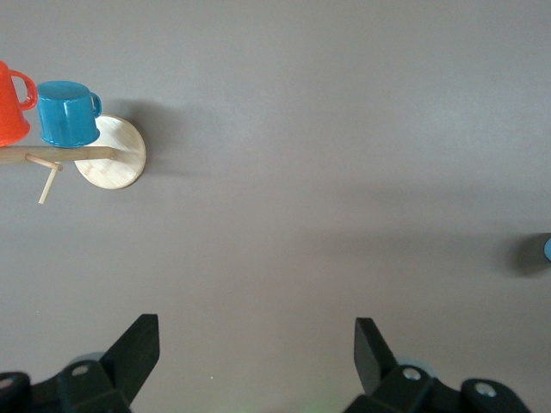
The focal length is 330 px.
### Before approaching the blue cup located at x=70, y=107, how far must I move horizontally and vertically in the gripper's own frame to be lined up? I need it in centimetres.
left by 26.7 centimetres, up by 17.4 centimetres

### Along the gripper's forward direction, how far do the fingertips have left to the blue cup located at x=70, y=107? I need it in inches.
11.5 inches

